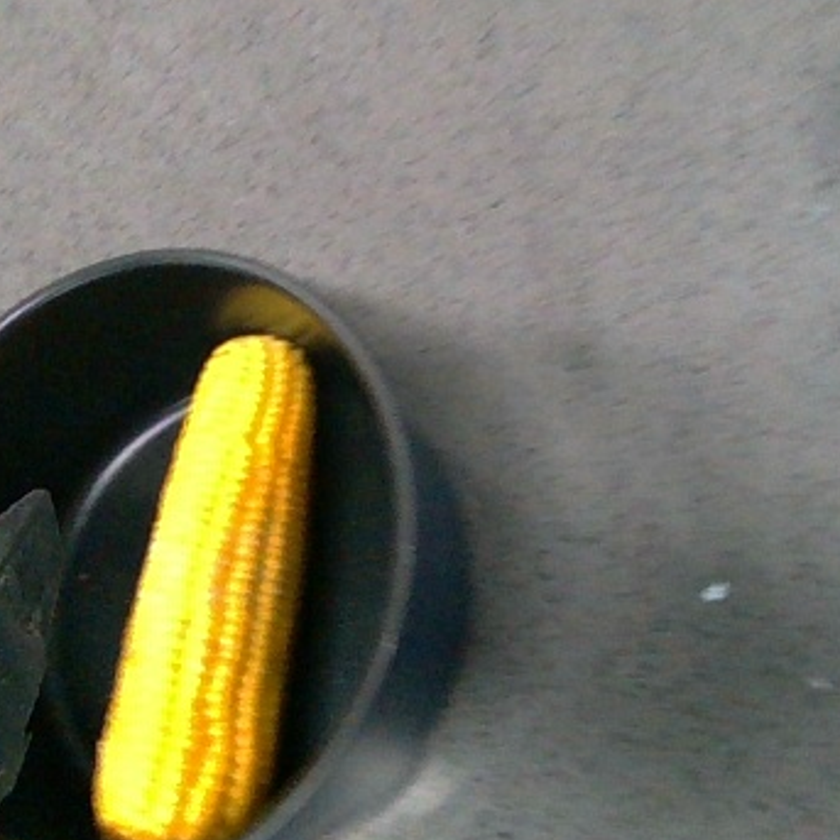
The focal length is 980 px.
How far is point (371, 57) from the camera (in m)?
0.425
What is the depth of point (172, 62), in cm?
46.9
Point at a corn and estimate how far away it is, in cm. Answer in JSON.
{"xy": [187, 753], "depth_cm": 26.5}
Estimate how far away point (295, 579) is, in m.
0.309
